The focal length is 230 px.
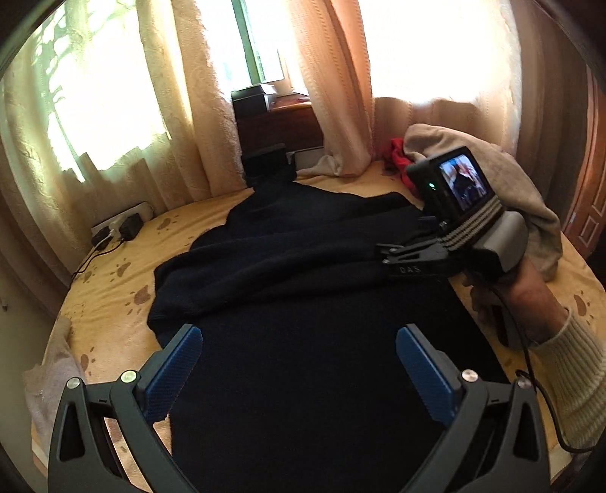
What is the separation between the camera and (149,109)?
332mm

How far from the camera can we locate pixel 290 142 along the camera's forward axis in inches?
18.46

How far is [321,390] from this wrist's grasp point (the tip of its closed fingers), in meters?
0.109

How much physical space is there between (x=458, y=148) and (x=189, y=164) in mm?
472

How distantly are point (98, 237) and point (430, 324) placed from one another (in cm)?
74.7

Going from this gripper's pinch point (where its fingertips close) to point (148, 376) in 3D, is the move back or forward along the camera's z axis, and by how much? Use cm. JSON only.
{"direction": "back", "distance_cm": 6.7}

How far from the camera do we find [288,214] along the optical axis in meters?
0.384

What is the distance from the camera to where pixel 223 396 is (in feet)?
0.638

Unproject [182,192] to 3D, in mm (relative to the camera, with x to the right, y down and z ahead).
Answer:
(-273, -156, 487)

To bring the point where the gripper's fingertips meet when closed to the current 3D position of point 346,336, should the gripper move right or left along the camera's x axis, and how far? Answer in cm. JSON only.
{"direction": "right", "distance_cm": 4.9}

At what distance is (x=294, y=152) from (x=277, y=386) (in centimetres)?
45.8

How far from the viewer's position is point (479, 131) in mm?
416

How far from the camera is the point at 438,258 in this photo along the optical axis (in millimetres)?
176

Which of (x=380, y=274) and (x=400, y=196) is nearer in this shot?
(x=380, y=274)

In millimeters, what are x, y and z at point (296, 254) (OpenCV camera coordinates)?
(-2, -4, 290)

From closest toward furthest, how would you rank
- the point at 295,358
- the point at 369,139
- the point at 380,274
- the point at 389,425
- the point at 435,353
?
1. the point at 435,353
2. the point at 389,425
3. the point at 295,358
4. the point at 380,274
5. the point at 369,139

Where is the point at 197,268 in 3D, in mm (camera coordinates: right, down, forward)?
(-142, 15, 307)

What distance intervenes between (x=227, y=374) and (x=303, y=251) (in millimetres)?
171

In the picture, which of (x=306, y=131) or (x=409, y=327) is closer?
(x=409, y=327)

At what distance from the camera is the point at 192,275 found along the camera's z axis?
11.71 inches

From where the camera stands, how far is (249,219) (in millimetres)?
387

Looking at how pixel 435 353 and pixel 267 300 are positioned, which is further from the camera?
pixel 267 300

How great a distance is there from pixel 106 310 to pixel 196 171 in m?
0.342

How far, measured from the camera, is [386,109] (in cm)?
41.9

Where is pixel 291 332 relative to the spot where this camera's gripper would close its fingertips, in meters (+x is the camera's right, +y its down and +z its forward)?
(-0.007, 0.044, 0.110)

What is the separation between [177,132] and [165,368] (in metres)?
0.444

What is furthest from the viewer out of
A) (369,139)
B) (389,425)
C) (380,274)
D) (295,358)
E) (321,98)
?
(369,139)
